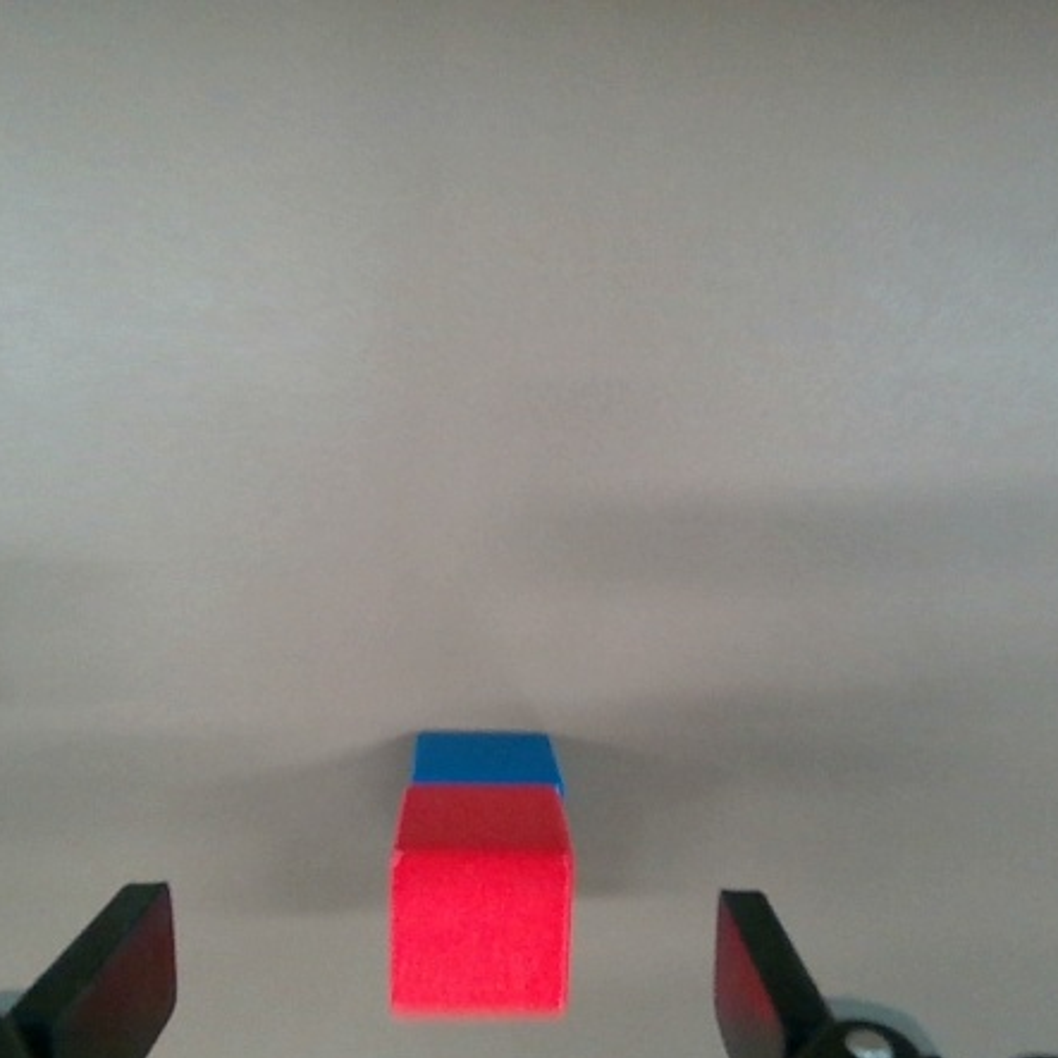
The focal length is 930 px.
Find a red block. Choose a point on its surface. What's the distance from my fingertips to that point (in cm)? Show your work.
Where the fingertips would meet: pixel (456, 913), depth ~ 16.4 cm
Red block: pixel (481, 894), depth ~ 26.6 cm
Forward = object depth - fingertip depth = 26.6 - 16.4 = 10.2 cm
Right of the fingertips ~ 0.0 cm
Down from the fingertips ~ 3.2 cm
Total distance = sqrt(forward**2 + right**2 + down**2) = sqrt(10.2**2 + 0.0**2 + 3.2**2) = 10.7 cm
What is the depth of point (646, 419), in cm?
33.1
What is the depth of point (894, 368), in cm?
33.3
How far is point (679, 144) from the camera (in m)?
0.315
